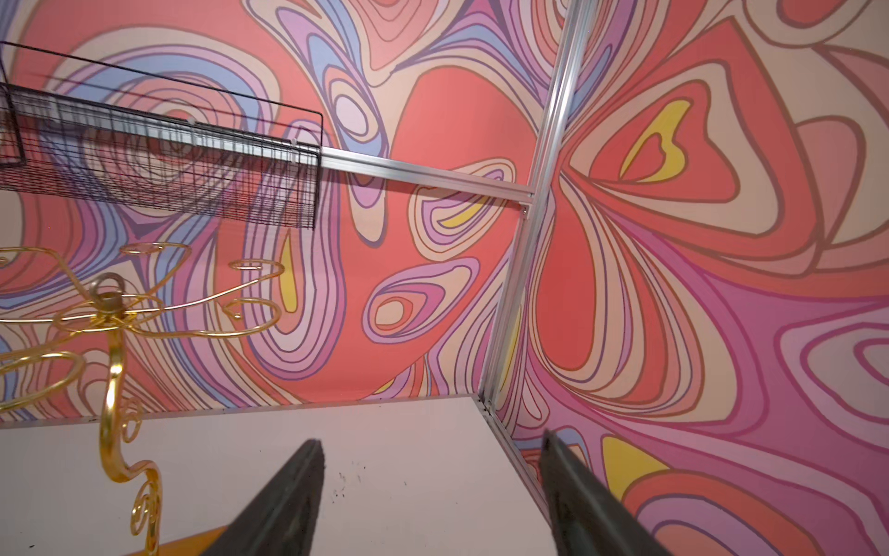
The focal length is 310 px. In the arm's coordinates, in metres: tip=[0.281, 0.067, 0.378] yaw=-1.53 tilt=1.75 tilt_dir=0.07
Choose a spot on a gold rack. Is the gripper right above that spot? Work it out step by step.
Gold rack: pixel (112, 311)
Spot straight below the gripper: below the picture
Offset right in the picture ≈ -0.227 m
Offset up in the picture ≈ 0.129 m
Picture right, in the arm's axes = (cos(yaw), sin(yaw)) = (cos(-1.53), sin(-1.53)) = (0.041, -0.999)
Picture up, in the arm's axes = (-sin(yaw), cos(yaw)) = (0.999, 0.041)
Move = offset right × picture right + offset up × picture up = -0.227 × (0.041, -0.999) + 0.129 × (0.999, 0.041) = (0.120, 0.232) m
Goal = tip + move = (0.281, 0.067) + (0.120, 0.232) = (0.401, 0.299) m
Distance to move = √(0.120² + 0.232²) = 0.261 m
Lined up (within 0.02 m)? 0.261 ≥ 0.02, so no
